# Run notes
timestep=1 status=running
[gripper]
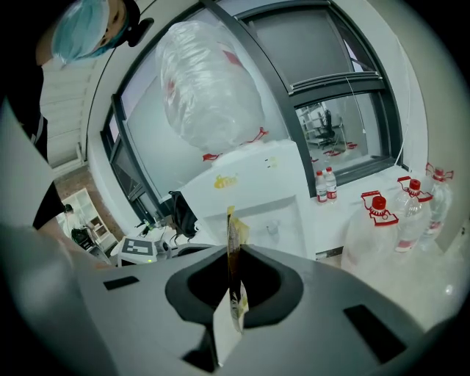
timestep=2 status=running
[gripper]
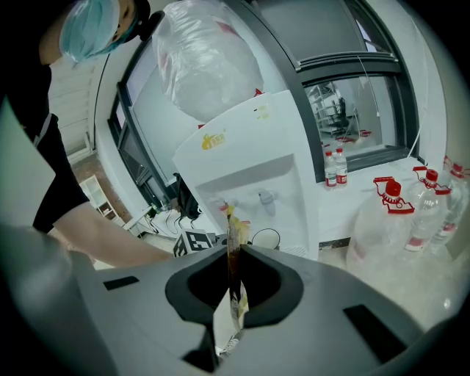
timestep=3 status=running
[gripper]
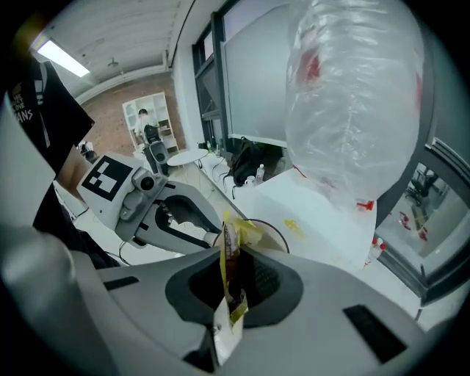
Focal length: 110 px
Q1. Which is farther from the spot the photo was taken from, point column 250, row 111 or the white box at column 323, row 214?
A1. point column 250, row 111

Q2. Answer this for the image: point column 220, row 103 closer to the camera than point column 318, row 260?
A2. No

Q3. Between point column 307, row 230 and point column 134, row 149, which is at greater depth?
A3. point column 134, row 149

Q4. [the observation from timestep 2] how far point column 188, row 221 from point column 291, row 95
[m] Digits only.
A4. 1.263

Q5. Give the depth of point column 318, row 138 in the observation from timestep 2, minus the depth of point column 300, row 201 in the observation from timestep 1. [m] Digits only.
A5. 0.342

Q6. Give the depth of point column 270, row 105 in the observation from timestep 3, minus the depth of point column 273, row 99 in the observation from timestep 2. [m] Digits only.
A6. 0.733

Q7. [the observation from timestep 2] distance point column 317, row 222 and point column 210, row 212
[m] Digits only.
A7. 0.292

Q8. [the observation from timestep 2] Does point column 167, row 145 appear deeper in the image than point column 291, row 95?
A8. Yes

